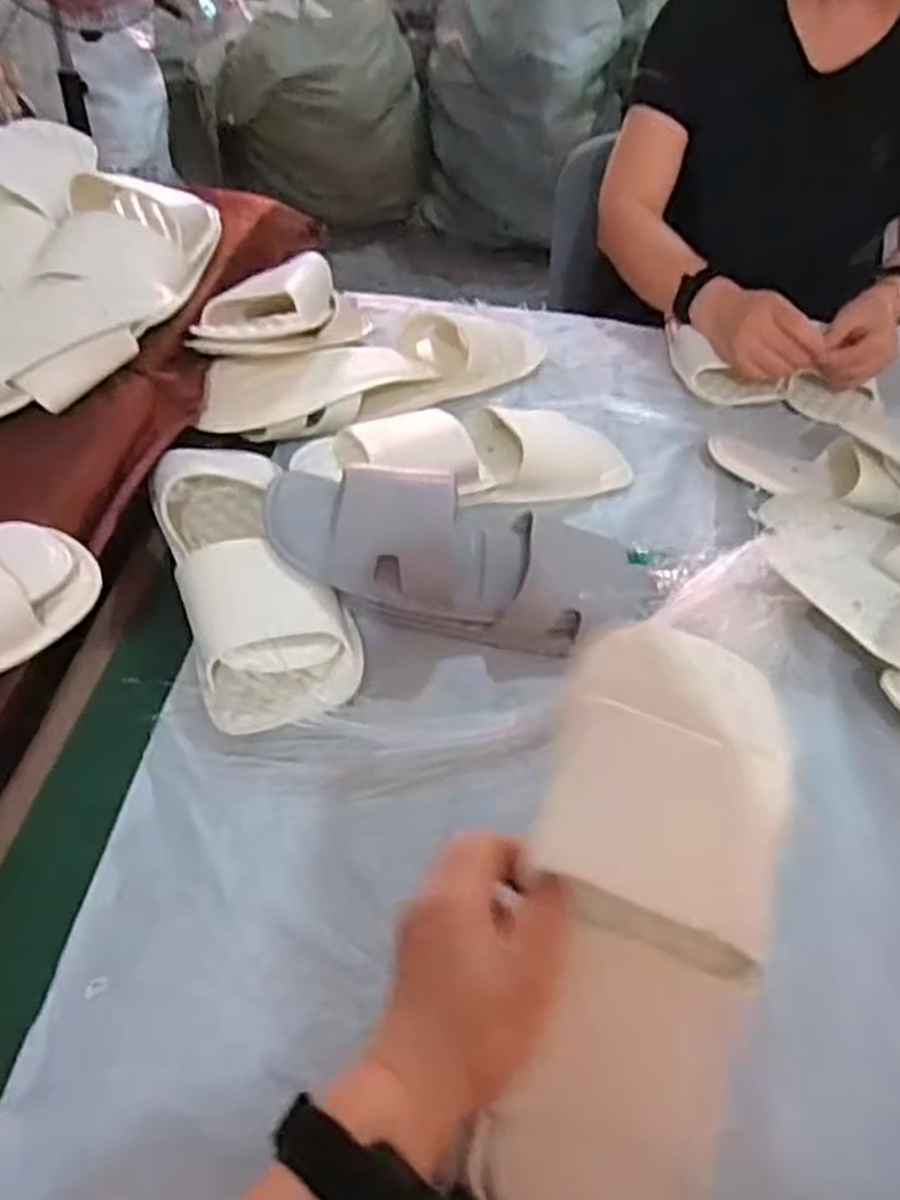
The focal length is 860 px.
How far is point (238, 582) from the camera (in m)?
0.59
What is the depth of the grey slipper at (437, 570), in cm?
63.0
